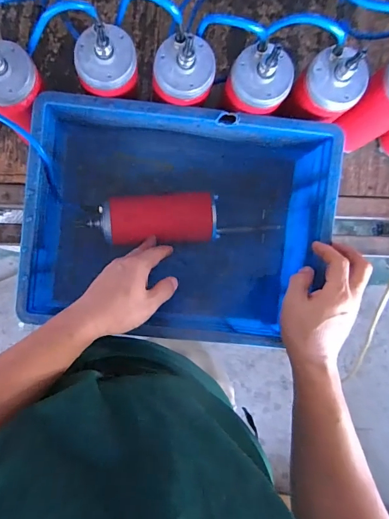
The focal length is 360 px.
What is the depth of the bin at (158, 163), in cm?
52.4
